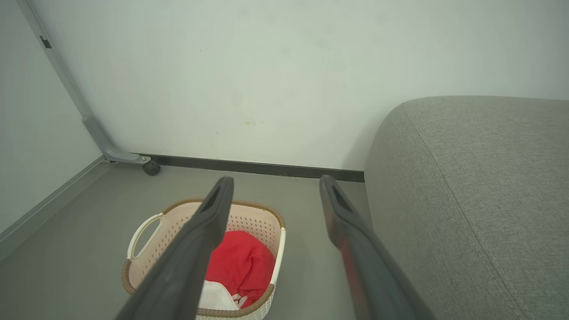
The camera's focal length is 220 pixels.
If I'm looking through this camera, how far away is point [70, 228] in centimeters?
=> 65.7
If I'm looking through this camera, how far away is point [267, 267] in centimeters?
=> 46.2
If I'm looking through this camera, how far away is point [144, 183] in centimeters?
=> 79.7
